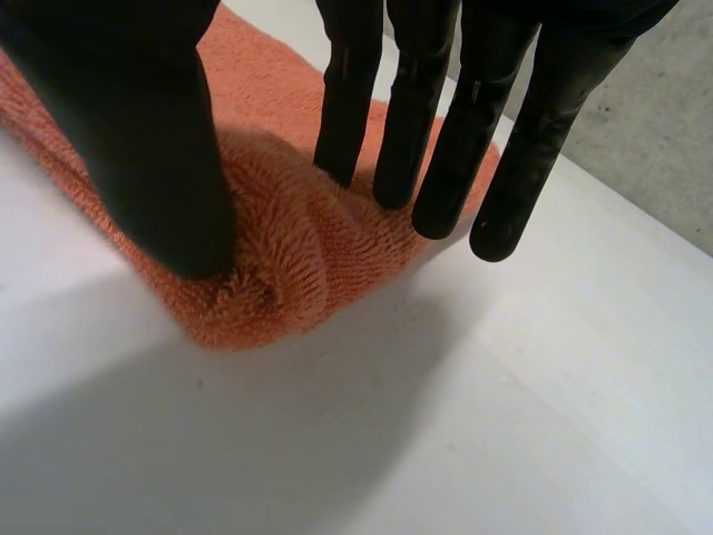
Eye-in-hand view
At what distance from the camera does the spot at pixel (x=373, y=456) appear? About 180 millimeters
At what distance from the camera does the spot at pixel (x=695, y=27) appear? About 512 millimeters
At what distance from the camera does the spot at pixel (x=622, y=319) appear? About 325 millimeters
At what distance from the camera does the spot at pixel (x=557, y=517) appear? About 192 millimeters
